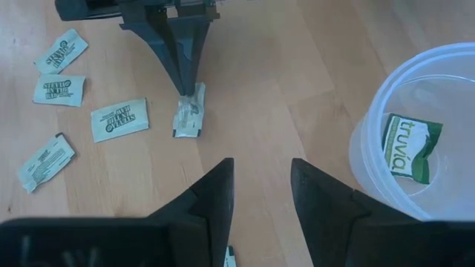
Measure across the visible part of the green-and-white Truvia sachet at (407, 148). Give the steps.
Physical size ~ 5.0 cm
Edge pixels: (401, 176), (415, 119)
Size in pixels = sqrt((415 - 401)**2 + (176 - 119)**2) = 59 px
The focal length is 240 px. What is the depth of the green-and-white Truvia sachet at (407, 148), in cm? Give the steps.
Depth = focal length * physical size / size in pixels = 240 * 5.0 / 59 = 20.3 cm
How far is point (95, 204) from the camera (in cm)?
23.3
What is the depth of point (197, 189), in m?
0.075
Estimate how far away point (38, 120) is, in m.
0.263
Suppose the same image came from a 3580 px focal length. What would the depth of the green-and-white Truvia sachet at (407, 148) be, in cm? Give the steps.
Depth = focal length * physical size / size in pixels = 3580 * 5.0 / 59 = 303.4 cm
